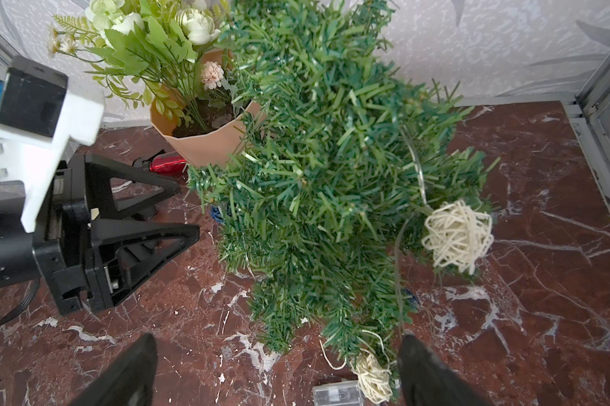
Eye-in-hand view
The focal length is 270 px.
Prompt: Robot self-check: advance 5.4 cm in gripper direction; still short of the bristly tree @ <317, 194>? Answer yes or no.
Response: Yes.

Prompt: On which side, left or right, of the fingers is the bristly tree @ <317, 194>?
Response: Hmm, right.

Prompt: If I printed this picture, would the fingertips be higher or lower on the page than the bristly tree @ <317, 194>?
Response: In the picture, the fingertips appear lower than the bristly tree @ <317, 194>.

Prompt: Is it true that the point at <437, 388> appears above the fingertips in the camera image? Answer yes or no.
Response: No.

